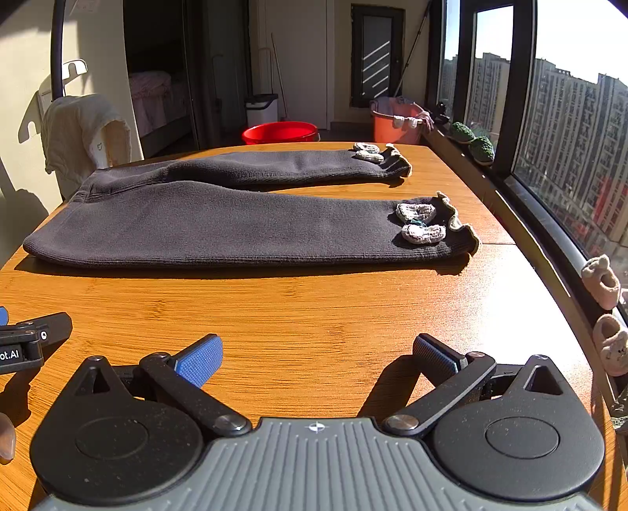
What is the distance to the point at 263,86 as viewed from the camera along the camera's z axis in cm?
200.2

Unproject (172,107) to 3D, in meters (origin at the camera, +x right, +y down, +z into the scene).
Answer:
(-1.076, -1.174, 1.742)

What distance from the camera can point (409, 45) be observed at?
1739 millimetres

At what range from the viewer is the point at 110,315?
0.169 metres

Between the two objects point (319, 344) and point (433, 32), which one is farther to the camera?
point (433, 32)

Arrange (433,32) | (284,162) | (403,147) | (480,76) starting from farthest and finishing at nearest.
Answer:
(433,32)
(480,76)
(403,147)
(284,162)

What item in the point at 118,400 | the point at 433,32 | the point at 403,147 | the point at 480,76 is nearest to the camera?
the point at 118,400

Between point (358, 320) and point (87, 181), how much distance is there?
418 mm

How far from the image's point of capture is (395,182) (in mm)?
308

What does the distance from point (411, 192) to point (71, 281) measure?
0.350m

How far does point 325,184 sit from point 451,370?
0.824 feet

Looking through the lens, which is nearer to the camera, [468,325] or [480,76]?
[468,325]

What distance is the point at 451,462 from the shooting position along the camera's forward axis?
4.1 centimetres

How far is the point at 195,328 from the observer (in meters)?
0.163

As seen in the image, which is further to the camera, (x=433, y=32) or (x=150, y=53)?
(x=433, y=32)

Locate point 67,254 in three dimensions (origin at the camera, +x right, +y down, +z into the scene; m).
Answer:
(-0.249, -0.011, 0.210)

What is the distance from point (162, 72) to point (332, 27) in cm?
131.9

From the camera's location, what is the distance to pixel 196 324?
165mm

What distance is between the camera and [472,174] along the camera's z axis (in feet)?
3.981

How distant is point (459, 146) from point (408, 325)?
160.3cm

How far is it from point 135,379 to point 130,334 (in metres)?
0.103

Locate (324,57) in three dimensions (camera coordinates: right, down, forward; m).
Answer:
(0.057, -1.639, 1.865)

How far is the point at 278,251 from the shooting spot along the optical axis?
208 mm
